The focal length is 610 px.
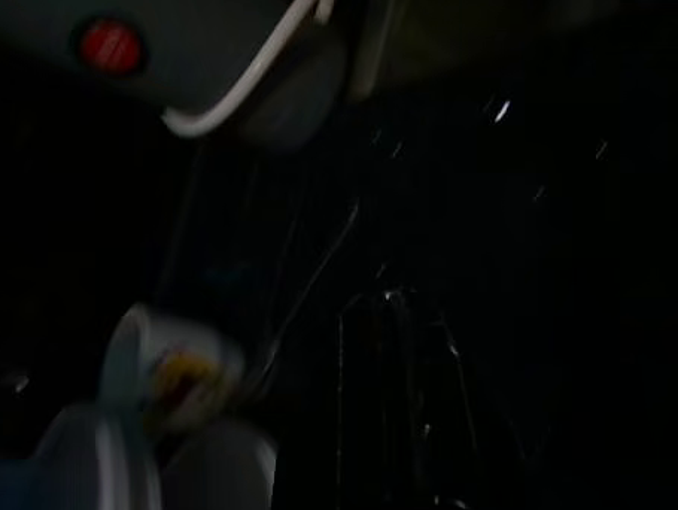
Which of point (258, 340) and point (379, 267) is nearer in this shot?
point (379, 267)

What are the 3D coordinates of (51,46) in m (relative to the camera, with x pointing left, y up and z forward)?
(0.180, 0.131, 0.378)

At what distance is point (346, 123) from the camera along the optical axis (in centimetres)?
44.5

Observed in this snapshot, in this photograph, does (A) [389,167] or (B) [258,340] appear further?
(B) [258,340]

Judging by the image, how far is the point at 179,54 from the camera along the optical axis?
0.399 m

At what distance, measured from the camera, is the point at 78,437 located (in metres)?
0.359

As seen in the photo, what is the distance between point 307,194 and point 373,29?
0.144 meters

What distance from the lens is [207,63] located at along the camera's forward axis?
16.10 inches

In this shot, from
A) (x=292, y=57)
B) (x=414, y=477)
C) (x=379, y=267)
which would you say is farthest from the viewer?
(x=292, y=57)

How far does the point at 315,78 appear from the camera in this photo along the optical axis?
44.9 cm

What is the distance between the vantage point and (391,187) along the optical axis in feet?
1.247

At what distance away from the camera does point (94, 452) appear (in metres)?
0.326

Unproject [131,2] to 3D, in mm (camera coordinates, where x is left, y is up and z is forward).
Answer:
(128, 156, 372)

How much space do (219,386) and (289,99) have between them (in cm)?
21.5

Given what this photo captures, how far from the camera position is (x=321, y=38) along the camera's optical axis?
1.483 feet

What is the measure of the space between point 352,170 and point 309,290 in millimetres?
87

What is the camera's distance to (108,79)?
403mm

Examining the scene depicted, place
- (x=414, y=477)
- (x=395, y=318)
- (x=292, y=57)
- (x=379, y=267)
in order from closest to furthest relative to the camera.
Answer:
(x=414, y=477)
(x=395, y=318)
(x=379, y=267)
(x=292, y=57)

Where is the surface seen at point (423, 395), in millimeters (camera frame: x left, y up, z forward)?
(-11, -17, 77)

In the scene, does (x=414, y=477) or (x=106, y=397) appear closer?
(x=414, y=477)

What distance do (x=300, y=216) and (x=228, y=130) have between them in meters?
0.085

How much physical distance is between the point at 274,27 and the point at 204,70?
5.9 cm

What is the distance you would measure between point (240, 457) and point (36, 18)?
29.9 centimetres
